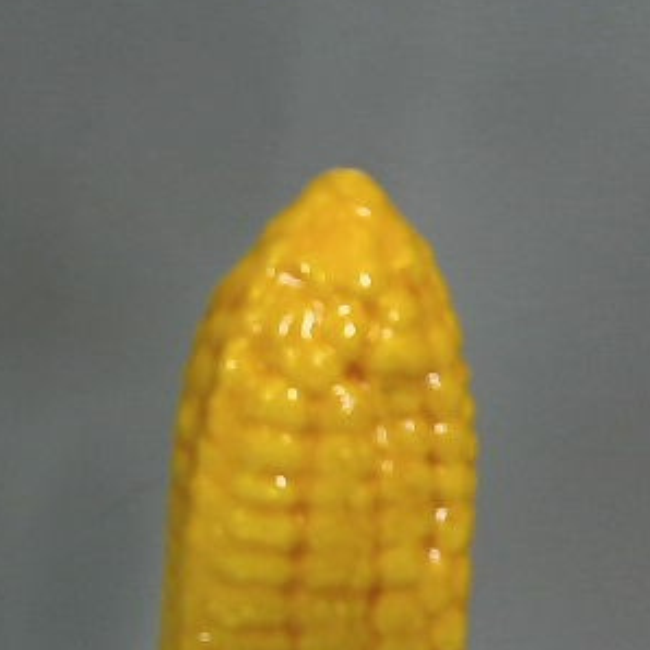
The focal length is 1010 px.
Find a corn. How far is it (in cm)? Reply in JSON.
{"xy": [328, 502], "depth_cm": 11.6}
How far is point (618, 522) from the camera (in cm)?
31.0
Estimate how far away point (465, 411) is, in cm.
12.4
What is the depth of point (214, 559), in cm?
11.8
